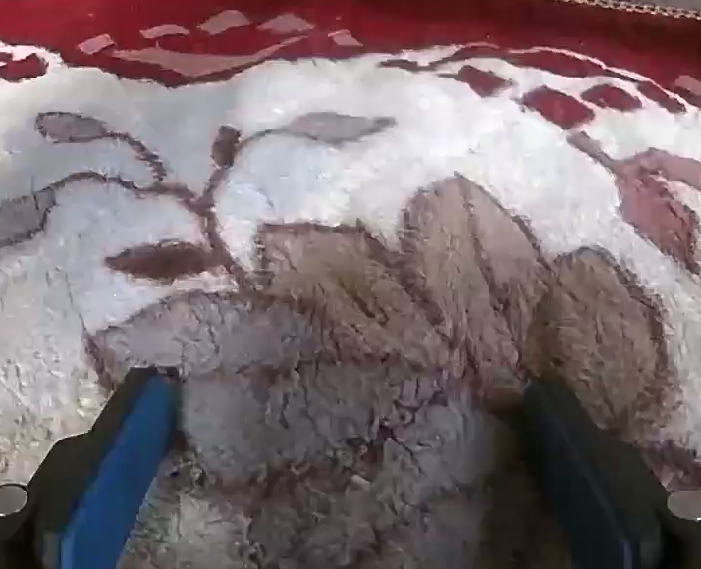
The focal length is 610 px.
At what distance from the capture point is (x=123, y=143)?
17.7 centimetres

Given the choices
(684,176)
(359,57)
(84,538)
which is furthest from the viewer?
(359,57)

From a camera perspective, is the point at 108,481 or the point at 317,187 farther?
the point at 317,187

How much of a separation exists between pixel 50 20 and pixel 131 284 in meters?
0.205

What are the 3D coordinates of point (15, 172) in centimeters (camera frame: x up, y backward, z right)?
(3.3, -16.5, -10.5)

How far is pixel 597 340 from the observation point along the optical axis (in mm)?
128

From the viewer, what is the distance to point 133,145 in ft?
0.580

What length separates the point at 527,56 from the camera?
23.2cm

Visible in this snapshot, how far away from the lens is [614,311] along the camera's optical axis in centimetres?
13.4

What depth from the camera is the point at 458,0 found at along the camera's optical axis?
27.9 centimetres

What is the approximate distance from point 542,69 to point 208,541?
209mm

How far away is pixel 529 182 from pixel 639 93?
3.79 inches

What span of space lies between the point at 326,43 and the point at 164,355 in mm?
152

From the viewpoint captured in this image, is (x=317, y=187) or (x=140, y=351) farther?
(x=317, y=187)

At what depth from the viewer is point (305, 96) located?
18.7 cm

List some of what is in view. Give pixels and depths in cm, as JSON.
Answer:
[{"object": "fleecy floral blanket", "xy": [352, 207], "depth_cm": 14.8}]

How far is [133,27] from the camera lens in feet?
0.796

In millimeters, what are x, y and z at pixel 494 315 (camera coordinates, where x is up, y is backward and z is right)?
(-7, -131, 32)
